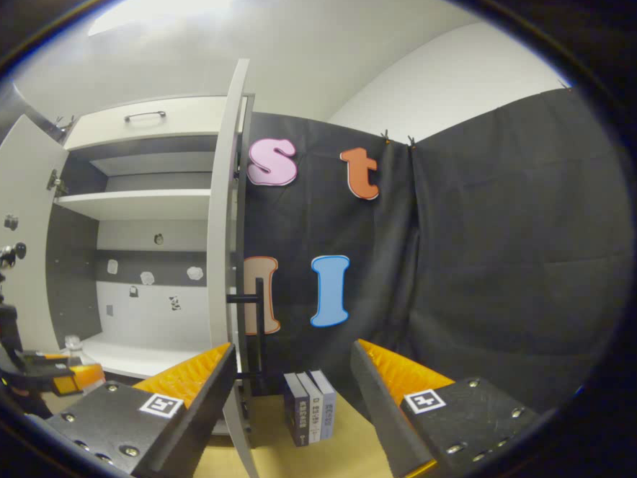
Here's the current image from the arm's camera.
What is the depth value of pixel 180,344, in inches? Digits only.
22.9
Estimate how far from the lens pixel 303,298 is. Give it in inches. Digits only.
32.8
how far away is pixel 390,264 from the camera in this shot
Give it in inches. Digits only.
37.6
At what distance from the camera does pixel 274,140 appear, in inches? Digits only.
33.4
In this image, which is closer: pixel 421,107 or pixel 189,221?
pixel 189,221
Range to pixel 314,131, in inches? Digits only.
36.8
